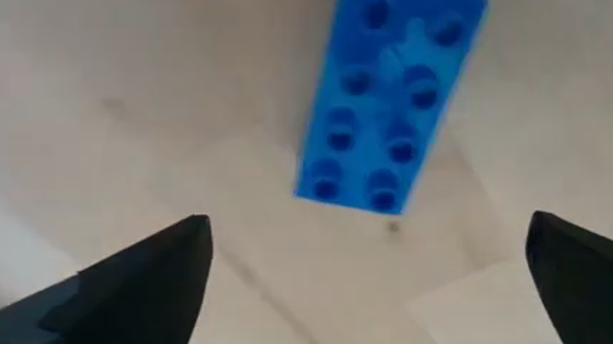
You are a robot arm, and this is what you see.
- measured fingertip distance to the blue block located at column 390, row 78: 0.039 meters
